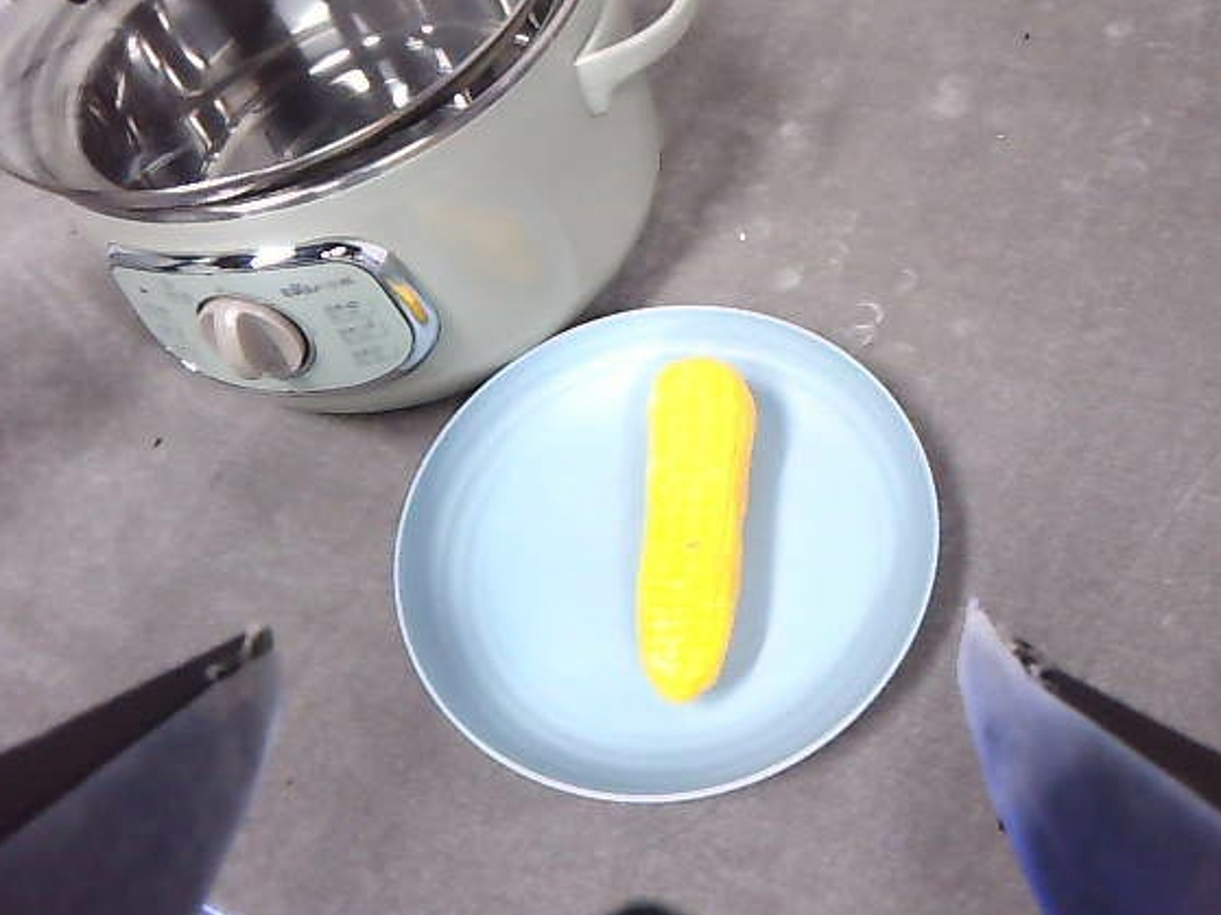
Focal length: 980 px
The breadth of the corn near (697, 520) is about 3.5 cm.
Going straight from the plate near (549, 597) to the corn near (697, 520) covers 6.9 cm.
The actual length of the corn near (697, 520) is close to 12.9 cm.
